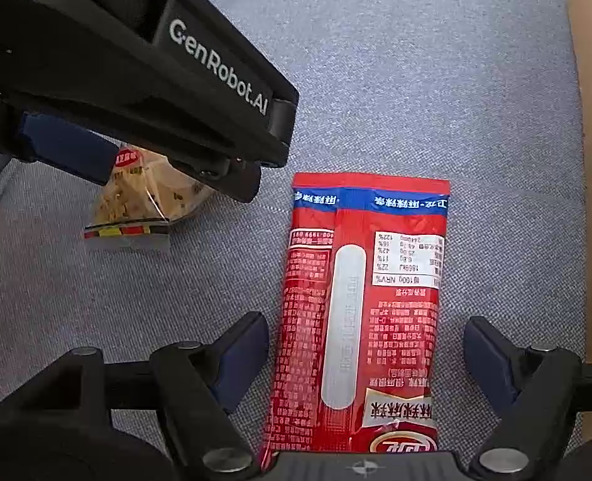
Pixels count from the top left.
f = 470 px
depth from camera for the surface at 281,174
206 mm
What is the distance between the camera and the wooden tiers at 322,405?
no wooden tiers in this image
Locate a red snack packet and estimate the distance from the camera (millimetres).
365,308, 164 mm
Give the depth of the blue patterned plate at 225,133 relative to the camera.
not in view
